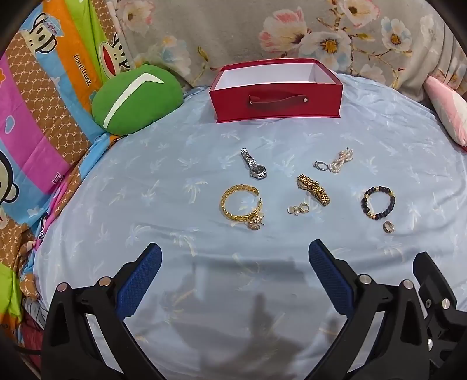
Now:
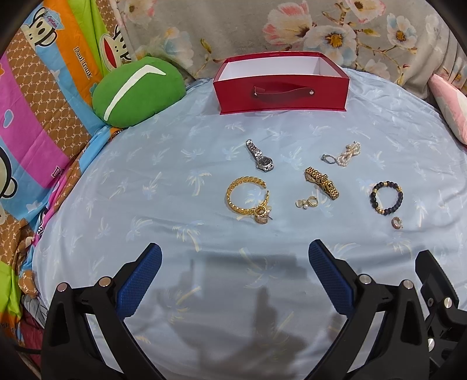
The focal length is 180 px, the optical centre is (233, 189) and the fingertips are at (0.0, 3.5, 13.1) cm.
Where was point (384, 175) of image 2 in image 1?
[376, 180]
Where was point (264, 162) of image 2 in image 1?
[258, 170]
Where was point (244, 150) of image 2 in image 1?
[239, 158]
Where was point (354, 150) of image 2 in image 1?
[346, 156]
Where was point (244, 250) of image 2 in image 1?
[237, 255]
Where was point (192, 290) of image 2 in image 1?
[188, 292]
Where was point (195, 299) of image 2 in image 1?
[191, 301]
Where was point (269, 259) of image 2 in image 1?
[261, 263]
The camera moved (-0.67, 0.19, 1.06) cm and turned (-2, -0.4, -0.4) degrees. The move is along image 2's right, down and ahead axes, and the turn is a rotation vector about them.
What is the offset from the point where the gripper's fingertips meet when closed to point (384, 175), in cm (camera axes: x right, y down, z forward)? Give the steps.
In image 1: (376, 180)
Lens distortion: too large to triangulate
Depth by eye ~ 21.2 cm
Right of the camera ~ 24.3 cm
Down from the camera ~ -2.3 cm
Offset = (right, down, depth) - fingertips = (24.3, -2.3, 21.2) - (0.0, 3.5, 13.1) = (24.3, -5.8, 8.1) cm
Between the fingers? no
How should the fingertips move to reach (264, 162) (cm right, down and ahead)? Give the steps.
In image 1: (258, 170)
Lens distortion: small
Without the rotation = (258, 170) rotated by (2, 0.4, 0.4) degrees = (260, 164)
Shift in x = 260 - 264 = -4 px, too small to triangulate
Depth by eye ~ 26.8 cm
Right of the camera ~ 4.7 cm
Down from the camera ~ -4.2 cm
Offset = (right, down, depth) - fingertips = (4.7, -4.2, 26.8) - (0.0, 3.5, 13.1) = (4.7, -7.7, 13.7) cm
Between the fingers? no
